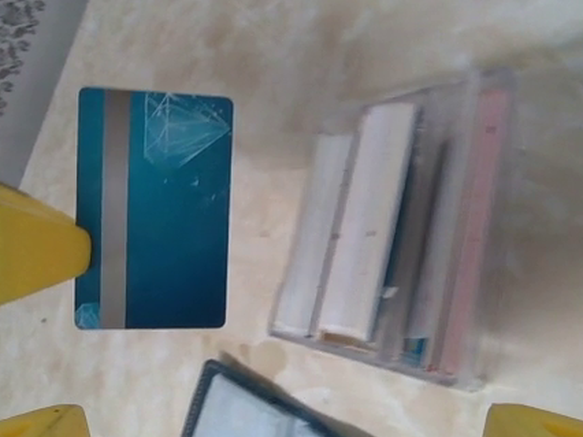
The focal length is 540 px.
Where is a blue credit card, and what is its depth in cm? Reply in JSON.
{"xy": [153, 150], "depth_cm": 19.1}
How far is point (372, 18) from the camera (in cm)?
31.6
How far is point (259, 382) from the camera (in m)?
0.29
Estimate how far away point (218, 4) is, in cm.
45.4
